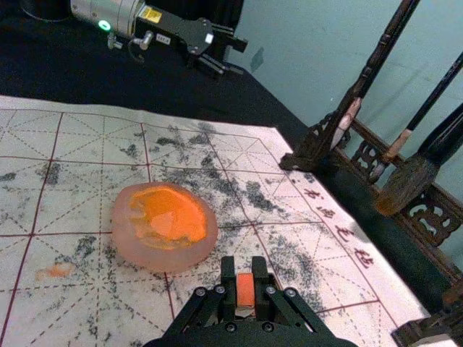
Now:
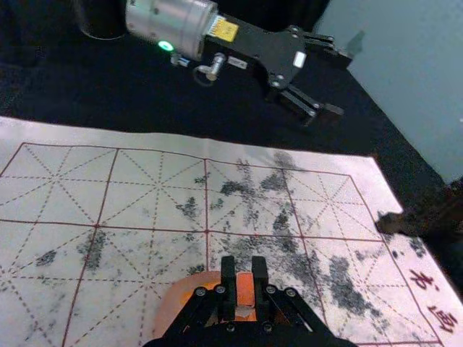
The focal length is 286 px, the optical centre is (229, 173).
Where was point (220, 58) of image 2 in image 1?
[149, 34]
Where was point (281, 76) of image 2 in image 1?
[196, 47]
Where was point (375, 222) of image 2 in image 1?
[278, 163]
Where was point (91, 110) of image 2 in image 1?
[31, 87]
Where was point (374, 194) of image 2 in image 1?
[277, 149]
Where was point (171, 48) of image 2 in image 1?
[109, 27]
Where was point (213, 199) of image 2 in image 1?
[151, 146]
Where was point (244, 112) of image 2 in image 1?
[171, 97]
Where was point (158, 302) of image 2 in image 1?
[113, 204]
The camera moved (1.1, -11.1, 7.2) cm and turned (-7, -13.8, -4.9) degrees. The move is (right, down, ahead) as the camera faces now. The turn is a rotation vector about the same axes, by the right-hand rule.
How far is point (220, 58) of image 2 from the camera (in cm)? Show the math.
In image 1: (149, 34)
Lens distortion: small
Corrected for the turn = (149, 34) rotated by (7, 13.8, 4.9) degrees = (231, -10)
Parallax in y = -10 - 58 = -68 px
Pixels from centre = -10 - 173 = -183 px
Depth = (focal length · move down - pixels from centre · move ahead) / parallax = (286 · (-11.1) - (-183) · 7.2) / (-68) = (-3174.6 - (-1317.6)) / (-68) = -1857 / (-68) = 27.3 cm
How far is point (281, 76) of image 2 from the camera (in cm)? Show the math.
In image 1: (196, 47)
Lens distortion: small
Corrected for the turn = (196, 47) rotated by (7, 13.8, 4.9) degrees = (279, 2)
Parallax in y = 2 - 76 = -74 px
Pixels from centre = 2 - 173 = -171 px
Depth = (focal length · move down - pixels from centre · move ahead) / parallax = (286 · (-11.1) - (-171) · 7.2) / (-74) = (-3174.6 - (-1231.2)) / (-74) = -1943.4 / (-74) = 26.3 cm
